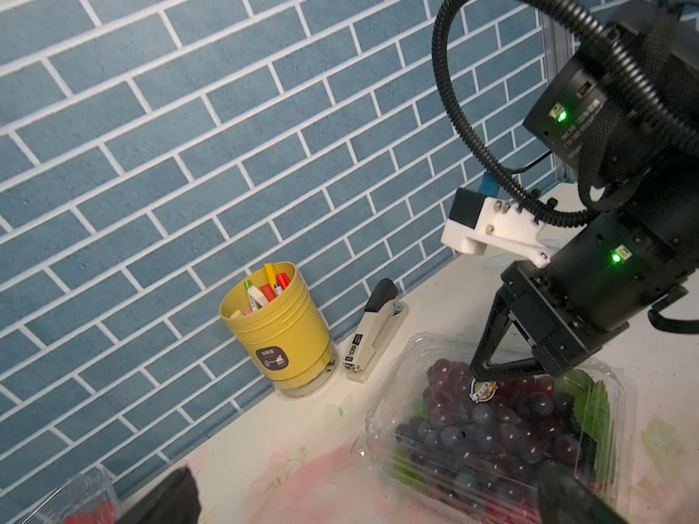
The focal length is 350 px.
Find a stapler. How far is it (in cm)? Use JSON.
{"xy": [375, 330], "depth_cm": 50.4}
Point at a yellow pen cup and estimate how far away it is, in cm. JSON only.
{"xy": [275, 327], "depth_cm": 43.4}
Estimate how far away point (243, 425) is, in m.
0.498
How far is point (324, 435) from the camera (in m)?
0.431
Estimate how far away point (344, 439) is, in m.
0.418
